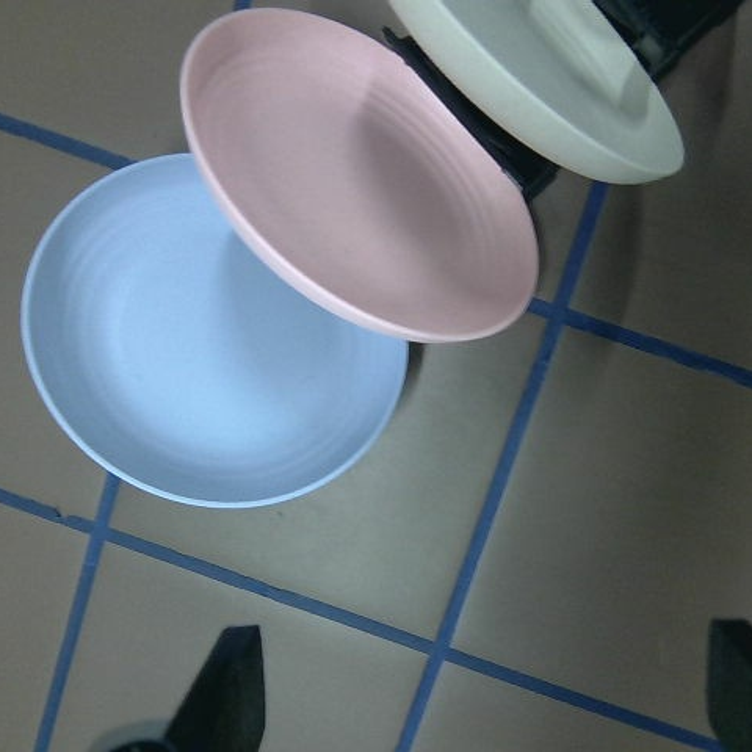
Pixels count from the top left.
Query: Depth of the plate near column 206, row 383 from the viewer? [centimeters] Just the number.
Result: 42.6
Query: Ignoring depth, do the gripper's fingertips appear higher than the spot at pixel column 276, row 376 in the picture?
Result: no
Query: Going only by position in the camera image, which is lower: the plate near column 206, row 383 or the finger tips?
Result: the finger tips
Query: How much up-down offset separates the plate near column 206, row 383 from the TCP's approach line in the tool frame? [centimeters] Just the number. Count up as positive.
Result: +2.5
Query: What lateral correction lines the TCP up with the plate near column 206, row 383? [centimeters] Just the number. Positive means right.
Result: -14.2
